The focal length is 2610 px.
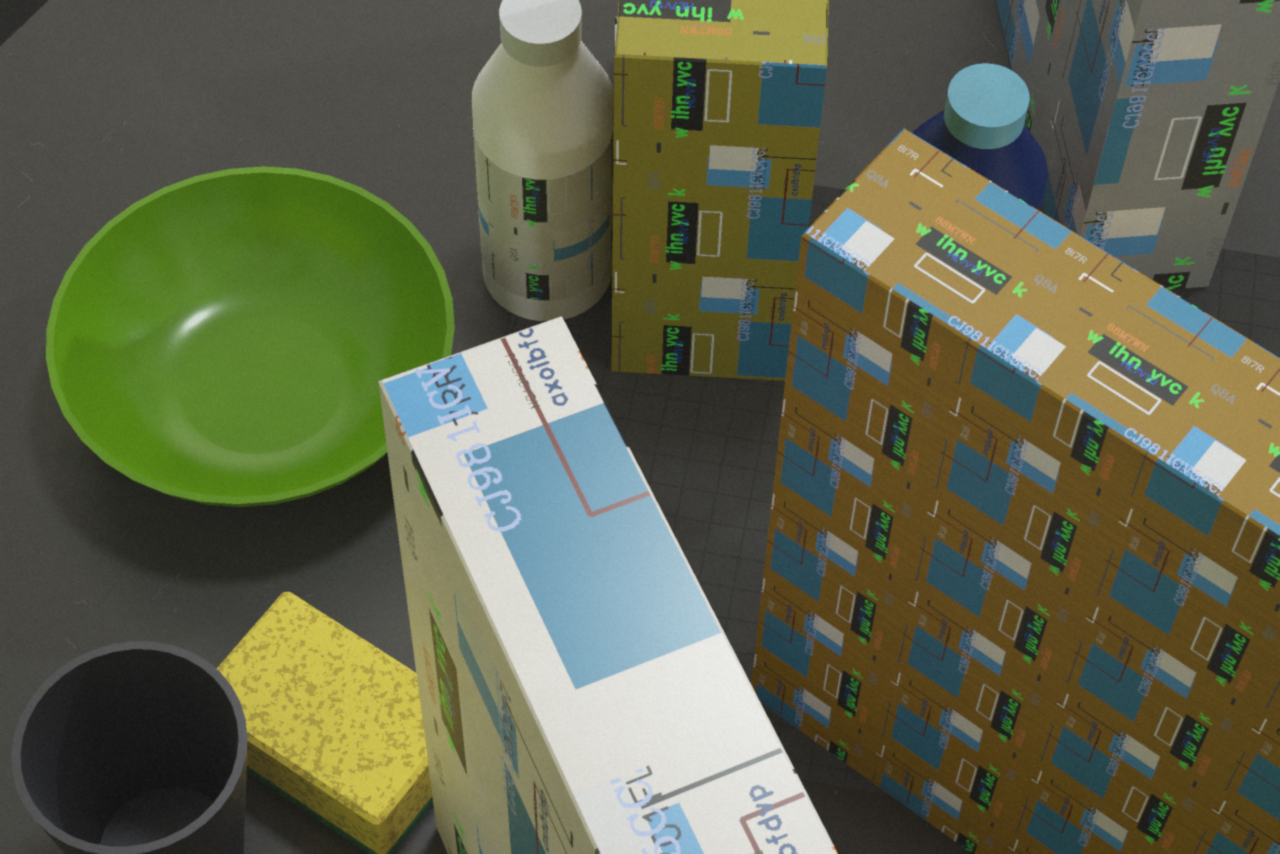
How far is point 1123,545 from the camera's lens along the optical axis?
2.428 feet

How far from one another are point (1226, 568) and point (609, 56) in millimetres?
514

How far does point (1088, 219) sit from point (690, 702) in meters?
0.448

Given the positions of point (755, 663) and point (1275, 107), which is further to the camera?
point (1275, 107)

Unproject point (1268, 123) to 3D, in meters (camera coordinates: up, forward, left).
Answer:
(0.132, 1.139, -0.274)

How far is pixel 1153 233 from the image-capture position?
1.053 meters

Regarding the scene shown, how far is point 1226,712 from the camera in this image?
767mm

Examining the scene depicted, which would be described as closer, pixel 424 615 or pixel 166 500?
pixel 424 615

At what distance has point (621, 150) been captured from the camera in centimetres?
94.0

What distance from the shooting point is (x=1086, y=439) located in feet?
2.346

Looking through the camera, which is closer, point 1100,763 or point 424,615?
point 424,615

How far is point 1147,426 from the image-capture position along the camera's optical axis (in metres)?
0.705

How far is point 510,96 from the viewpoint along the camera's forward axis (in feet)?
3.191

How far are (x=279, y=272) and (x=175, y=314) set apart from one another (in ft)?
0.150

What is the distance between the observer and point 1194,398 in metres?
0.710

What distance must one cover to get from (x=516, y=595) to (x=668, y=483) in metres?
0.371

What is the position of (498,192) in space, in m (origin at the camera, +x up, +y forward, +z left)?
(0.091, 1.013, 0.055)
